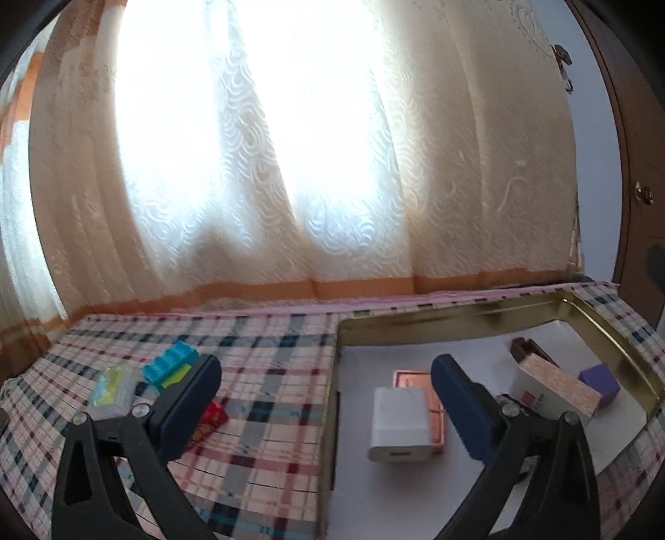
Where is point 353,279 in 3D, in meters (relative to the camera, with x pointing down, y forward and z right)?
(-0.007, 0.356, 0.039)

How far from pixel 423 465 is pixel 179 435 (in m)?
0.151

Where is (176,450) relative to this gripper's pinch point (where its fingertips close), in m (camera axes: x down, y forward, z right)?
(0.019, -0.072, -0.048)

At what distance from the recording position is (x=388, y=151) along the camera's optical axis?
0.265 metres

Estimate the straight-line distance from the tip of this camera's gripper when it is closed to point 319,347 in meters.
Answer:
0.155

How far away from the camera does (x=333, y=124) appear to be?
25.6 cm

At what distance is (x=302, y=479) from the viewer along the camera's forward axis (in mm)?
139

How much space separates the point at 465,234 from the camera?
0.304 metres

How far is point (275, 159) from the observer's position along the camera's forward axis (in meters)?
0.288

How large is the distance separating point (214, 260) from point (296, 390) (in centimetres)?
27.2

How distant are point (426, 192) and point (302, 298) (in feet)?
0.762

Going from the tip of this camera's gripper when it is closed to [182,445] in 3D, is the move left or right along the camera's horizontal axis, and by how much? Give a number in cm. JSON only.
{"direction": "left", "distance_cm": 4.8}

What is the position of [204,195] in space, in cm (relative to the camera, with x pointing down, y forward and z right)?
(-14.0, 35.0, -19.0)

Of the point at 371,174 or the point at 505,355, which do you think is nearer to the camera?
the point at 505,355

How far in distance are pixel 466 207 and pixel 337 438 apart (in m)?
0.305

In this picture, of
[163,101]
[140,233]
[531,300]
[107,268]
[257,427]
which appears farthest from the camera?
[107,268]

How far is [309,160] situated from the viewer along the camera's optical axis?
28.4 centimetres

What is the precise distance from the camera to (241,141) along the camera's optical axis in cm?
26.7

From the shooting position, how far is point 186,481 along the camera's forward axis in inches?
5.13

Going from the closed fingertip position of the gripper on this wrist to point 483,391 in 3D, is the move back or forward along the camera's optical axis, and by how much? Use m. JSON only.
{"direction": "back", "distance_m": 0.057}

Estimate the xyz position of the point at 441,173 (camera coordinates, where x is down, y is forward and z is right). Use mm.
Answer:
(-142, 277, 147)

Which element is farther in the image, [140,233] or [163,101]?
[140,233]

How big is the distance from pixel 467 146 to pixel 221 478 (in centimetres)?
42.4

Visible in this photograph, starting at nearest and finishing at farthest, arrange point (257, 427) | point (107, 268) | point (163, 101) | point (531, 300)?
1. point (257, 427)
2. point (531, 300)
3. point (163, 101)
4. point (107, 268)

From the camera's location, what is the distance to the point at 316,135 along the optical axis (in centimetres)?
26.6

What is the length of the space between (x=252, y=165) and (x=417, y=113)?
8.68 inches

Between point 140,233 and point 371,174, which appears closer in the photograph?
point 371,174
